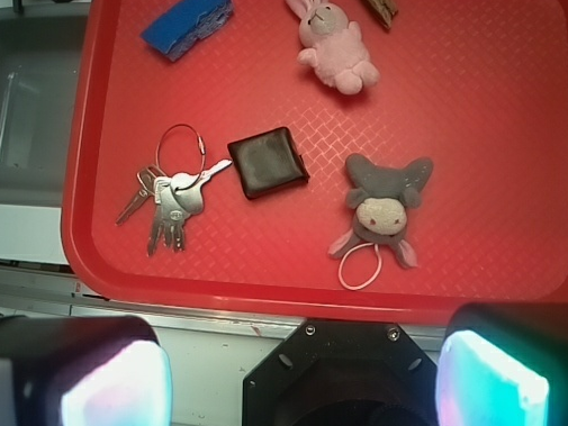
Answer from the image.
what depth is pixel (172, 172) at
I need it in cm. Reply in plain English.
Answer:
Looking through the camera, pixel (172, 172) is about 29.9 centimeters away.
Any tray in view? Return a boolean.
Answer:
True
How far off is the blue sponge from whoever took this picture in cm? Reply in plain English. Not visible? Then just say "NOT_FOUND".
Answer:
Along the camera's viewing axis, the blue sponge is 29.2 centimeters out.
